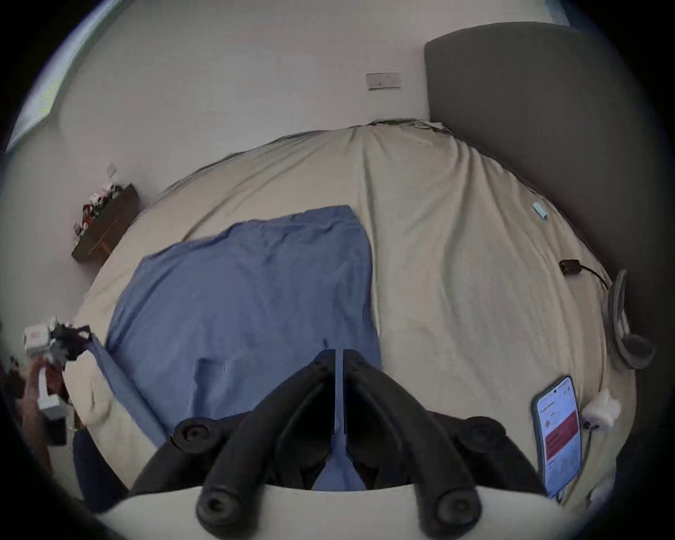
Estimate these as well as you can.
**Question:** Of the point at (x=430, y=159) and the point at (x=171, y=222), which sits deeper in the scene?
**Answer:** I think the point at (x=171, y=222).

**Question:** Give an estimate of the distance between the point at (x=430, y=159) and the point at (x=277, y=158).
**Answer:** Around 0.578 m.

**Question:** How long would a straight line from the point at (x=171, y=222) to the point at (x=429, y=185) be?
**Answer:** Estimated: 0.832 m.

**Question:** hey which is further back, the point at (x=312, y=166) or the point at (x=429, y=185)
**Answer:** I'd go with the point at (x=312, y=166).

**Question:** From the camera, how far is the point at (x=330, y=339)?
**Answer:** Roughly 0.214 m from the viewpoint.

**Question:** Tell me the distance between the camera and the point at (x=224, y=349).
**Answer:** Looks like 0.224 m.

**Question:** Estimate the true distance between the point at (x=312, y=166) and the point at (x=330, y=339).
**Answer:** ~0.526 m

